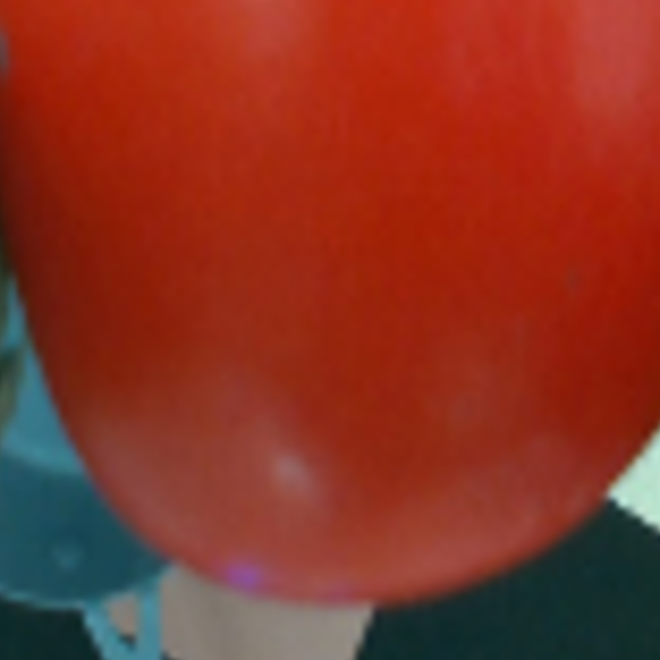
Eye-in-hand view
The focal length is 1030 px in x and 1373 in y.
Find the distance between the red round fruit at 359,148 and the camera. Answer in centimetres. It's roughly 6.6 centimetres from the lens.
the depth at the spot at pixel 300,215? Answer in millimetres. I'd estimate 67 millimetres.
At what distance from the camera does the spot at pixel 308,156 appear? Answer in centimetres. It's roughly 6.6 centimetres from the lens.
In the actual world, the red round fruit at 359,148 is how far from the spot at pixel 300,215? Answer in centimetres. I get 0.5 centimetres.
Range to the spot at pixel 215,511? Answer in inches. I'd say 3.1 inches.
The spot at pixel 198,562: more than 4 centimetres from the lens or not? yes
